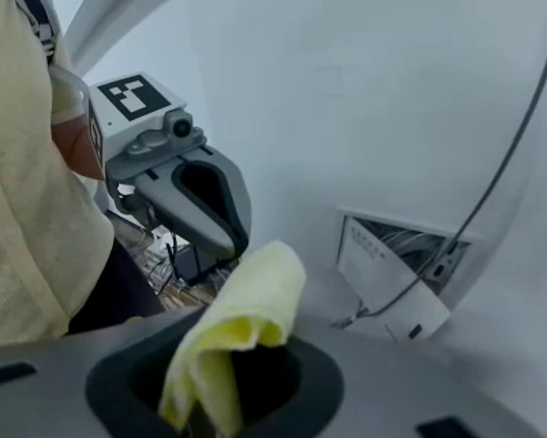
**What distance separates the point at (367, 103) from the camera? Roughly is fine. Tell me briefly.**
34 cm from the camera.

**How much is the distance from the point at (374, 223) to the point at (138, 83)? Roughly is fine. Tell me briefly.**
Best guess: 50 cm.

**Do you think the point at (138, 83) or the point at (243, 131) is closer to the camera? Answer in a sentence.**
The closer one is the point at (138, 83).

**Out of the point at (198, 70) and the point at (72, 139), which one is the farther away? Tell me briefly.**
Probably the point at (198, 70).

